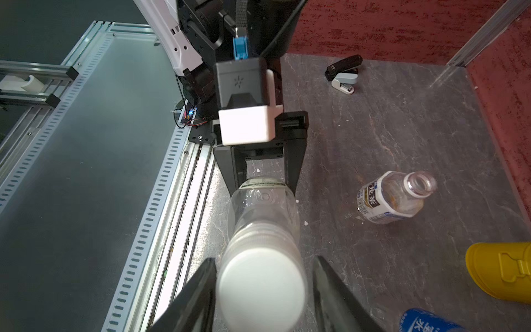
If you trim the photo inward from its right edge, which gets cut off first, the stapler at pixel (344,81) or the wide white cap at pixel (261,287)?
the stapler
If the wide white cap at pixel (261,287) and the stapler at pixel (344,81) were lined up directly in front of the lens without changing how far each is from it, which would be at least partly hidden, the stapler at pixel (344,81) or the wide white cap at pixel (261,287)?
the stapler
If detections are sorted by top-left-origin y in ascending order, which comes first, the stapler at pixel (344,81) or the white-labelled bottle at pixel (390,201)?
the stapler
If the white-labelled bottle at pixel (390,201)'s image x-coordinate (increasing rightward) were mistakenly reported using the wide white cap at pixel (261,287)'s, would the value be too large or too small?
too small
If this image were split down the middle into two tiles, which tile would hold the white-labelled bottle at pixel (390,201), right or left?
right
